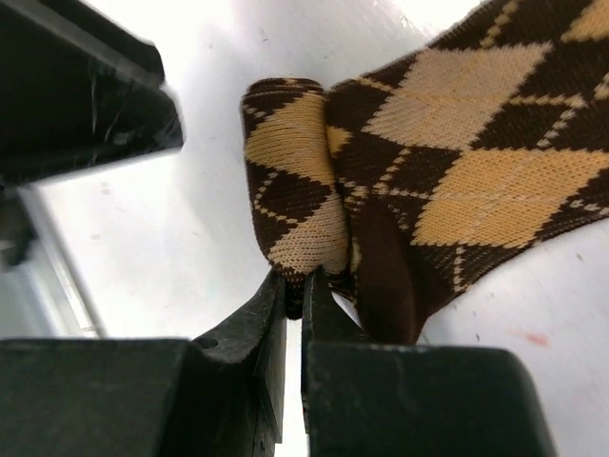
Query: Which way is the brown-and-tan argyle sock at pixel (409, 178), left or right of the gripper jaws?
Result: right
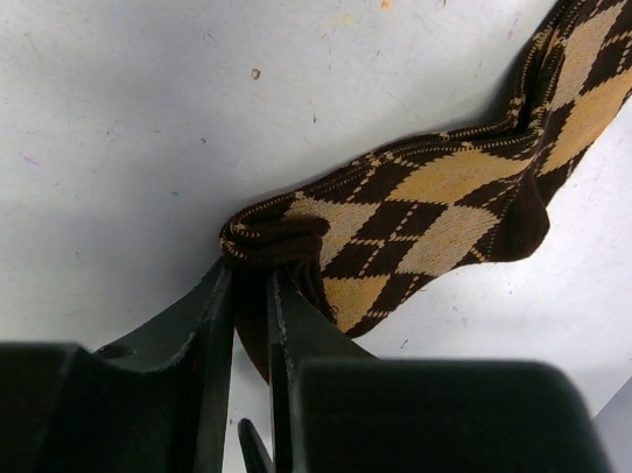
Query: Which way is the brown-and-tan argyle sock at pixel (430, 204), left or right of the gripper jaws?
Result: right
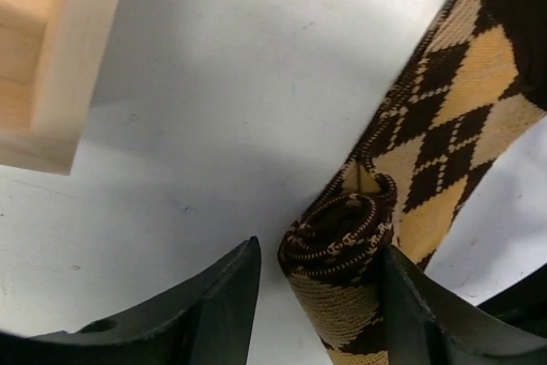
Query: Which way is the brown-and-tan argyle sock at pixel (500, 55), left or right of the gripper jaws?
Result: right
